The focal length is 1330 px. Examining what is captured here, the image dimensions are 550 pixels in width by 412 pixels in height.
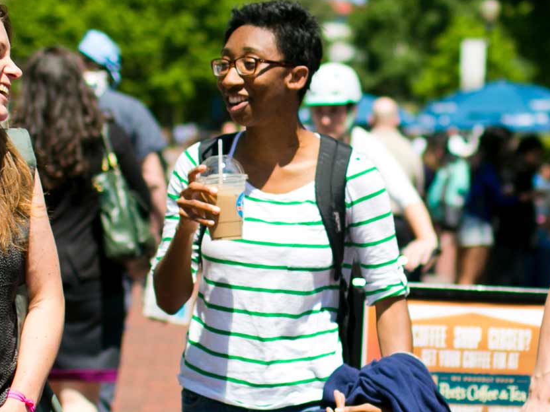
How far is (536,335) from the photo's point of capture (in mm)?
4511

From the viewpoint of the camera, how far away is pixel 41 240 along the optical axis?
282 centimetres

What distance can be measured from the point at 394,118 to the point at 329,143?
16.5 ft

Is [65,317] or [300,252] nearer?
[300,252]

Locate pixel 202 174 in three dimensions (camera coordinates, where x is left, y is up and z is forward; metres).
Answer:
(0.16, 0.07, 3.02)

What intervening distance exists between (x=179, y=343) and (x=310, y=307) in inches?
332

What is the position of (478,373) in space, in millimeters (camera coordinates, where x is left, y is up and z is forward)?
(-687, -566, 4456)

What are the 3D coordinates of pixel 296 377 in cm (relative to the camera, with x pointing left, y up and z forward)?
(-5, -40, 306)

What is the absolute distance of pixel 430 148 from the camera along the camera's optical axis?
14.9 meters

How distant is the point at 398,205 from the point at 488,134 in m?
5.06

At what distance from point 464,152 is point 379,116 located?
13860 millimetres

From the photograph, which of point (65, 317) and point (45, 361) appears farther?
point (65, 317)

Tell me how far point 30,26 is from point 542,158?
43214 millimetres

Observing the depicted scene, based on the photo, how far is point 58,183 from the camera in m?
5.43

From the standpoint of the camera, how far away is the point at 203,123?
63105 mm

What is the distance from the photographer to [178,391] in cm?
939

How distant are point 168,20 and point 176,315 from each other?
49.8 meters

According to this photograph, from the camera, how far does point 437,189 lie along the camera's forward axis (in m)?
10.9

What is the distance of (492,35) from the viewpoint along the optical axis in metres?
51.6

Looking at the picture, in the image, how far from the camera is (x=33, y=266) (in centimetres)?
280
